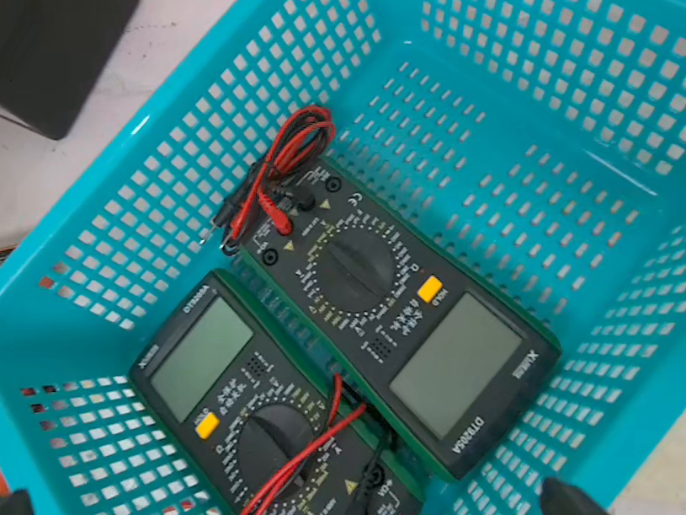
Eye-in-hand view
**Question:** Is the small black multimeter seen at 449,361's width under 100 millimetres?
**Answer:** yes

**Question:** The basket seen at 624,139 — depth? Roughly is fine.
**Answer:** approximately 307 millimetres

